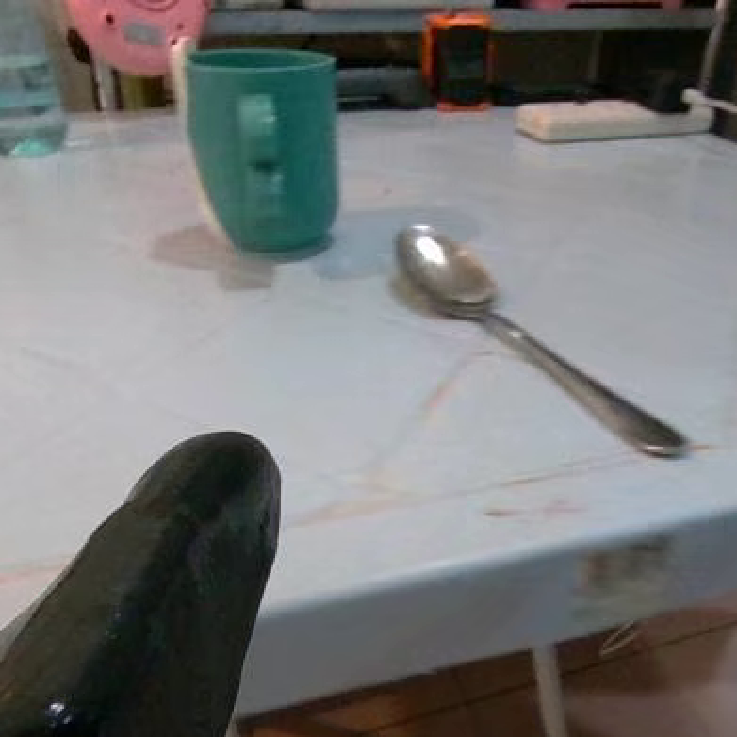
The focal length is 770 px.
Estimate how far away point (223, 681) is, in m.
0.08
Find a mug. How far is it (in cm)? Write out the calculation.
Location: (257, 144)
Opposite edges: (194, 154), (337, 150)
Size in the image = √((337 - 194)² + (154 - 150)²) = 143 px
Physical size ≈ 7.0 cm
Distance from the camera = focal length · physical size / size in the image = 770 · 7.0 / 143 = 37.7 cm
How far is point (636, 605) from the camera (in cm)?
25.1
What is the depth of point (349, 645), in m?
0.22
